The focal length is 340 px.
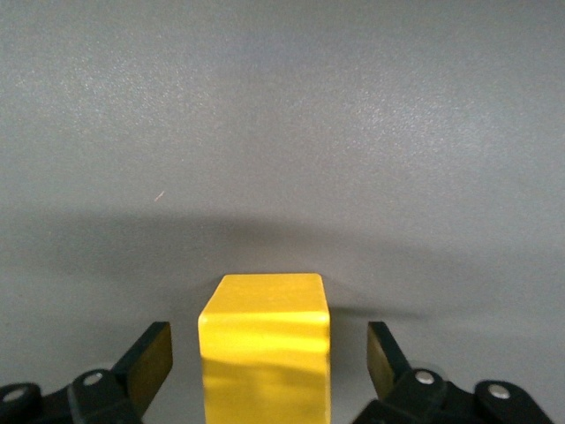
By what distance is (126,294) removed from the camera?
0.567 ft

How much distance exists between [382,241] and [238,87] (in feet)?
0.34

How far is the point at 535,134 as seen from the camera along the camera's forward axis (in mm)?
164

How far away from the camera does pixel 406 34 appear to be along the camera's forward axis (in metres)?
0.16

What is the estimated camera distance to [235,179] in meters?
0.17

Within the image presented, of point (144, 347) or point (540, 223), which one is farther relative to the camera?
point (540, 223)

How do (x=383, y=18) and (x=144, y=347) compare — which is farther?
(x=383, y=18)

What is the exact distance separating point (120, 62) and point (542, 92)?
0.662ft

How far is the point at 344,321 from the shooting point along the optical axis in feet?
0.57

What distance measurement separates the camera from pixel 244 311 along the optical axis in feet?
0.40

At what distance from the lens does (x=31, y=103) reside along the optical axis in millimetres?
163

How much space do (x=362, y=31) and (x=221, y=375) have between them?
15.9cm

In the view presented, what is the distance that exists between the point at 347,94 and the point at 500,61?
74 millimetres

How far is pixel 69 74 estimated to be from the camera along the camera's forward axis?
162 millimetres

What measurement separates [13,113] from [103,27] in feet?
0.20

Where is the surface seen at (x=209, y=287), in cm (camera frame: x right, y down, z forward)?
(-3.8, 3.7, 17.2)

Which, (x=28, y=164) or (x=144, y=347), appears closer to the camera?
(x=144, y=347)

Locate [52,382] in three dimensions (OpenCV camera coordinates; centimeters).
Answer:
(-12.2, 8.9, 17.8)

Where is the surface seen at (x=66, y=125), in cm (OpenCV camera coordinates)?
(-10.6, -4.2, 16.4)

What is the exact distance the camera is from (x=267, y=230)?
0.17m

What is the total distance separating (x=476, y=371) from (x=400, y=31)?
175mm
